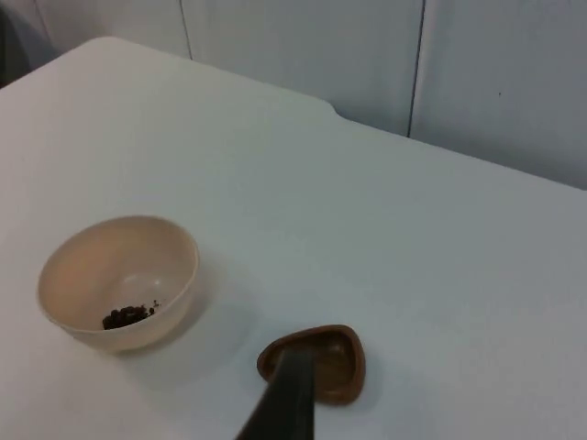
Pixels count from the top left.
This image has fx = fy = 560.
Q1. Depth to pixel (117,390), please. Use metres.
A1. Roughly 0.504m.

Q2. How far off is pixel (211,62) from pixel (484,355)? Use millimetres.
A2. ~643mm

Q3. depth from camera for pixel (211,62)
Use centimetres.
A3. 91.8cm.

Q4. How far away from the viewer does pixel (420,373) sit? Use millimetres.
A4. Around 500mm.

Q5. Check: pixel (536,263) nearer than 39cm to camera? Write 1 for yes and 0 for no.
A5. 0

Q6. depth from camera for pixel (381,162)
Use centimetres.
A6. Around 72.1cm.

